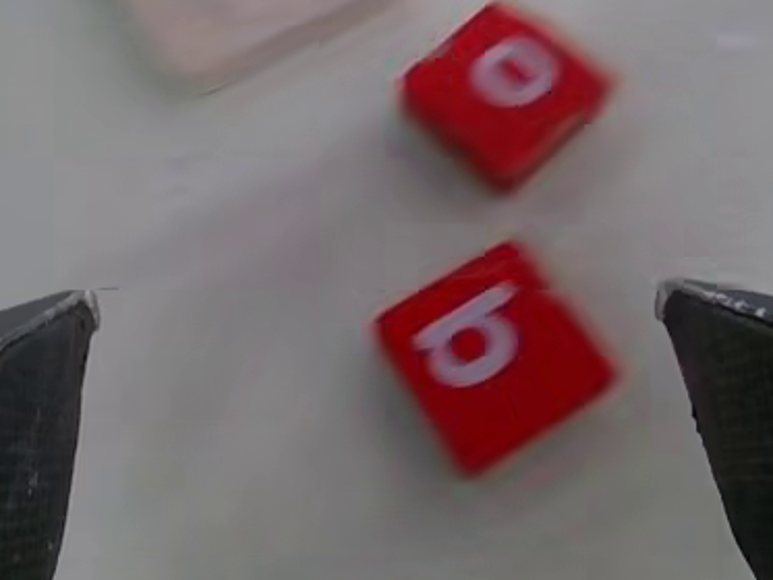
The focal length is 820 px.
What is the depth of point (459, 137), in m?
0.154
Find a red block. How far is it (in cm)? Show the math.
Pixel: (492, 351)
Edge pixels: (447, 277), (545, 432)
Apparent size = sqrt((545 - 447)^2 + (432 - 277)^2) = 183 px
Real size ≈ 3.0 cm
Distance from the camera = focal length * real size / apparent size = 820 * 3.0 / 183 = 13.4 cm
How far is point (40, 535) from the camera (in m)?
0.079
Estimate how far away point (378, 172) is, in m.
0.158
